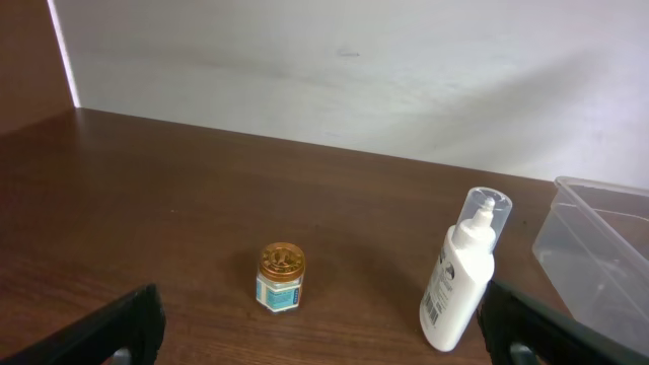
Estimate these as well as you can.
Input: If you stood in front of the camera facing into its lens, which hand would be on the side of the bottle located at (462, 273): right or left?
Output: left
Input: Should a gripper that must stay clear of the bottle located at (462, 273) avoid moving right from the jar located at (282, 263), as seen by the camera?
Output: yes
